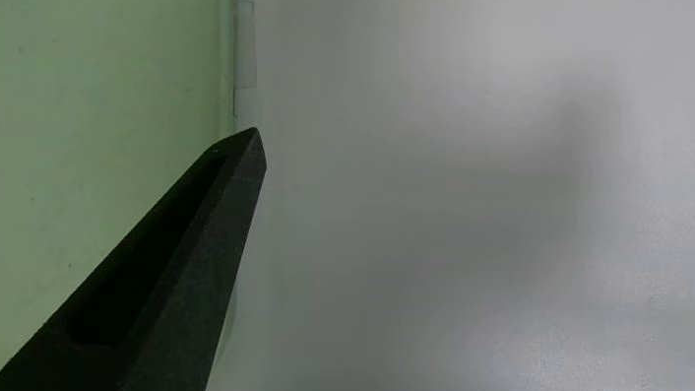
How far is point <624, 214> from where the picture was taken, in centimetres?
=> about 19.8 cm
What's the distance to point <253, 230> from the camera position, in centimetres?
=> about 22.5 cm
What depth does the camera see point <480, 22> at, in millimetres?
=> about 212 mm
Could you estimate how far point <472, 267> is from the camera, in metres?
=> about 0.208 m
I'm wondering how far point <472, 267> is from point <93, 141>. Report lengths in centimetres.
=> about 13.8 cm
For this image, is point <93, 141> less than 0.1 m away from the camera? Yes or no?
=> no
